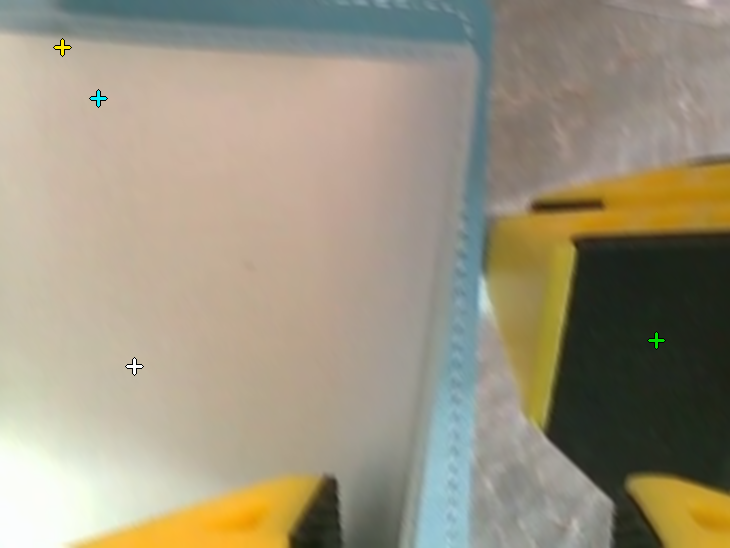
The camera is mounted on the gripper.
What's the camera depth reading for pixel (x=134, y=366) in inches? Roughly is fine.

Looks like 5 inches.

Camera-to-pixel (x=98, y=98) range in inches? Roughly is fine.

Its depth is about 4 inches.

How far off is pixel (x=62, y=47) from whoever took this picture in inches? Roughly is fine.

Roughly 4 inches.

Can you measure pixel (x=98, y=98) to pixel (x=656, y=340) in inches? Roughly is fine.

I'd say 3 inches.

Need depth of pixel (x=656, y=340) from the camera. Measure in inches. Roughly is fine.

Around 5 inches.

